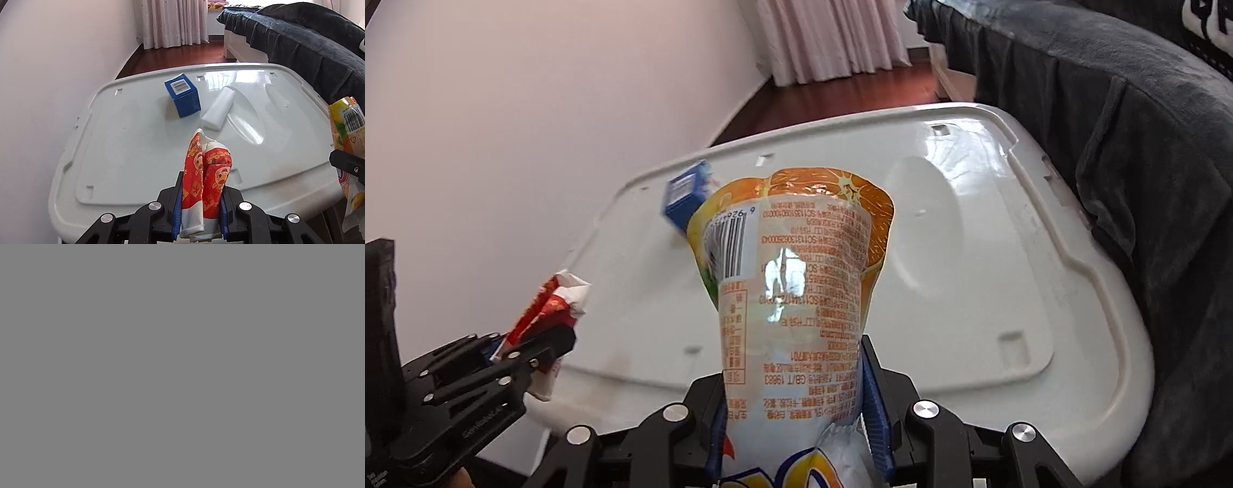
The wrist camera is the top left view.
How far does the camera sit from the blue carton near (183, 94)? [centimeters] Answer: 26.9
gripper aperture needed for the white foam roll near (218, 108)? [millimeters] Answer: 34
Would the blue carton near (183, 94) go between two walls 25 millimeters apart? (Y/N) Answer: N
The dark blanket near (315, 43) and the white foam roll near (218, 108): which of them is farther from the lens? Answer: dark blanket
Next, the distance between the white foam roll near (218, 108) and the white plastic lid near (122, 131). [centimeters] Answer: 18.6
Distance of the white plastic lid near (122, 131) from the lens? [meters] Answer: 0.279
